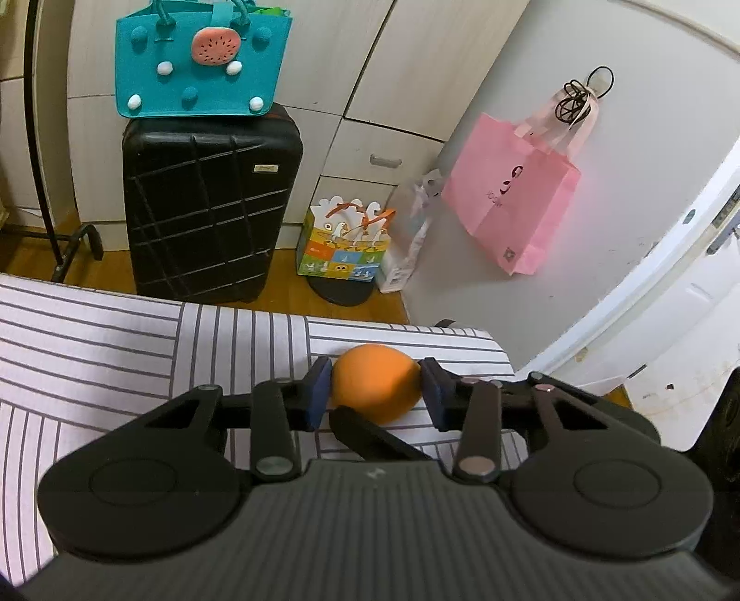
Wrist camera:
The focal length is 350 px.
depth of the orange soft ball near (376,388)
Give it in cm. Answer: 14.1 cm
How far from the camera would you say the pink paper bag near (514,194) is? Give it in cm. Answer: 67.4 cm
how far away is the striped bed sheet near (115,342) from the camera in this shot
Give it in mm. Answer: 135 mm
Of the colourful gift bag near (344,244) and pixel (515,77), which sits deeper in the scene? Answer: the colourful gift bag near (344,244)
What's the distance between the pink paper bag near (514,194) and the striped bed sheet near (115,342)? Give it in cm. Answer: 72.2 cm
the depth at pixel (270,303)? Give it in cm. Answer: 96.3 cm
